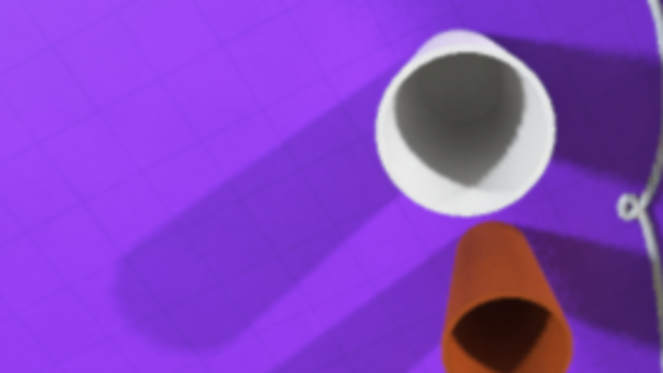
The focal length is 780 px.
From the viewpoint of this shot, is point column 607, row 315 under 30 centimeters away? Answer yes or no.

No.

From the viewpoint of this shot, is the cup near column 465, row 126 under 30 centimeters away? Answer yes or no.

No.

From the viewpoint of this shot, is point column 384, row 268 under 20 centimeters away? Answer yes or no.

No.

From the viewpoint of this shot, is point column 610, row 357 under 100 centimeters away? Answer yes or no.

Yes.

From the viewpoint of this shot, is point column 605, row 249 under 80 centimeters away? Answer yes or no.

Yes.

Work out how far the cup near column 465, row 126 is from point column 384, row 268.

11 centimeters.

